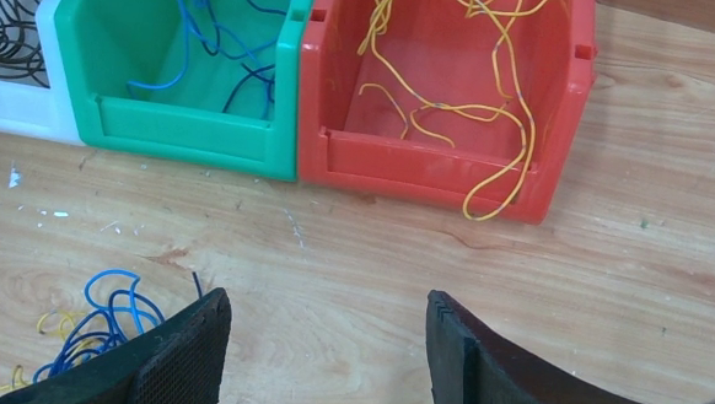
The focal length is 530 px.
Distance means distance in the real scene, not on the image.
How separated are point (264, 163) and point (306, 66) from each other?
0.177 ft

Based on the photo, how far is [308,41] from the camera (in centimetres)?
23.3

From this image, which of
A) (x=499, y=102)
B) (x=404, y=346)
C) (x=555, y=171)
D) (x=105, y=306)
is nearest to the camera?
(x=555, y=171)

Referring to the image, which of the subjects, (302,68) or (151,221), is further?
(151,221)

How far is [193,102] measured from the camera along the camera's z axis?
318mm

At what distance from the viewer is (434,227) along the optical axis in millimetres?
279

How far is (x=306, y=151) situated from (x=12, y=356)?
0.191 meters

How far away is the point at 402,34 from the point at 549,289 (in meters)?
0.170

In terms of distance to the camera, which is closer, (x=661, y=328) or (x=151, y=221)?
(x=661, y=328)

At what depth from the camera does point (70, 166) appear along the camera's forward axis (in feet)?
1.025

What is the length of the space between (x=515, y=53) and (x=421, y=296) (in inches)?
5.15

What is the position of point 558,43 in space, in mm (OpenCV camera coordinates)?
(89, -70, 239)

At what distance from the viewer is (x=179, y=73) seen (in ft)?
1.065

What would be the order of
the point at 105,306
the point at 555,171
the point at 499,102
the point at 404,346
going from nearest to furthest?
the point at 555,171 → the point at 404,346 → the point at 105,306 → the point at 499,102

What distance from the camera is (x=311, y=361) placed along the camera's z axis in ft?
0.846

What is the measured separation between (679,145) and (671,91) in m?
0.034

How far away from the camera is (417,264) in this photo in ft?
0.894

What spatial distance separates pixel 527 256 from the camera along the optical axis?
0.270 metres

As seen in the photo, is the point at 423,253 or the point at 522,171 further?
the point at 423,253

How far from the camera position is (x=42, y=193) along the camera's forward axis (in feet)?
1.008

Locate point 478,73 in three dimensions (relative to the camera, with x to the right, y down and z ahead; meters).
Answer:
(0.069, -0.074, 0.309)

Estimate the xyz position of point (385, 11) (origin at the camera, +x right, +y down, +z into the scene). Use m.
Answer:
(0.014, -0.096, 0.272)

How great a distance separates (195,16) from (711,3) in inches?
11.77
